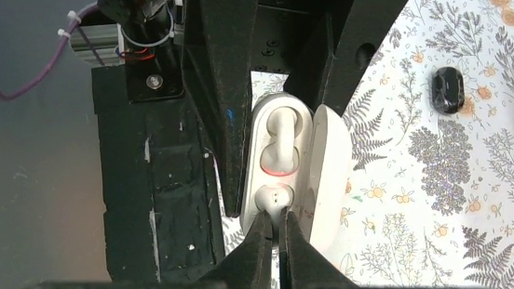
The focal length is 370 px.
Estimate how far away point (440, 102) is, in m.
0.481
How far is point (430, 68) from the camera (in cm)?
51.4
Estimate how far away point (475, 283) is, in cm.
44.3
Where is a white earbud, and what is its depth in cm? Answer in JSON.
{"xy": [278, 161], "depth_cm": 14.1}
